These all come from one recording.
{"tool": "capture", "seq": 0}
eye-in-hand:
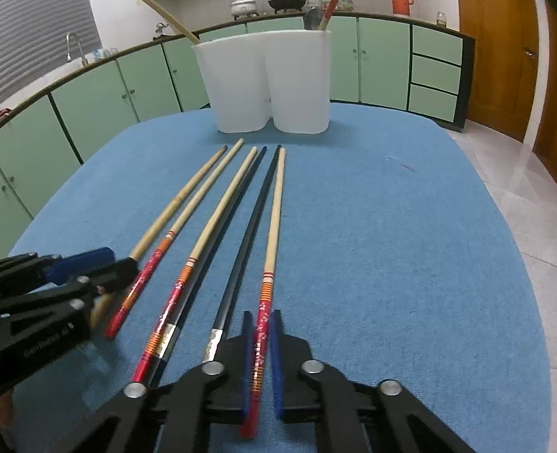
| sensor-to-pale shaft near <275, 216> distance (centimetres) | 17.7 |
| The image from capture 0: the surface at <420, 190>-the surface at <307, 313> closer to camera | surface at <307, 313> |
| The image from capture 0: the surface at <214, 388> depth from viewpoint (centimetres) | 6.3 |
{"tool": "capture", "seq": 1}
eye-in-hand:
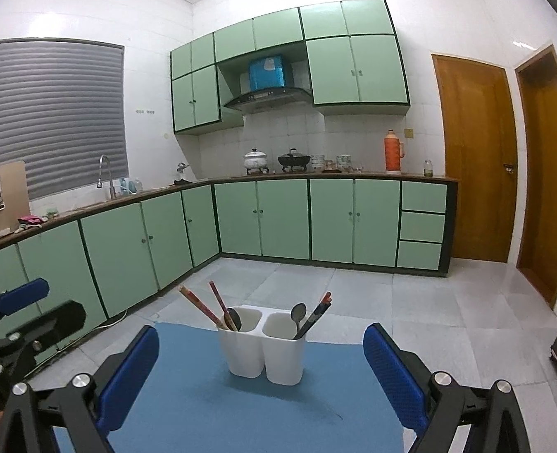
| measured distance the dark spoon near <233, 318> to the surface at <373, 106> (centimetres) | 201.2 |
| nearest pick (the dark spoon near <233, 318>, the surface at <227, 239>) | dark spoon near <233, 318> |
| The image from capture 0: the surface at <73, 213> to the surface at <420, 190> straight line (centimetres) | 36.8 |
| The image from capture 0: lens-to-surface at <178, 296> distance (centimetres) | 13.6 |
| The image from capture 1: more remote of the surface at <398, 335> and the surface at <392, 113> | surface at <392, 113> |
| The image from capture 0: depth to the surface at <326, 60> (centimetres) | 21.8 |
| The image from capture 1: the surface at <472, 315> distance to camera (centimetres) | 122.3 |
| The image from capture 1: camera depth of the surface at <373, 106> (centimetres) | 182.4 |
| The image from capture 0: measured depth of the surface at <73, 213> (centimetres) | 23.1 |
